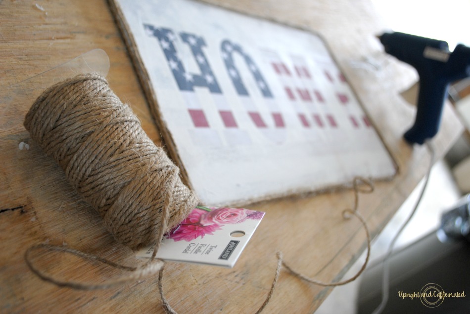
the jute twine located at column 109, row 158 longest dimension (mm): 106
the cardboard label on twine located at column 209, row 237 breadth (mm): 36
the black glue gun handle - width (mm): 28
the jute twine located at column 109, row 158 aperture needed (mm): 50
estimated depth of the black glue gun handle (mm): 557
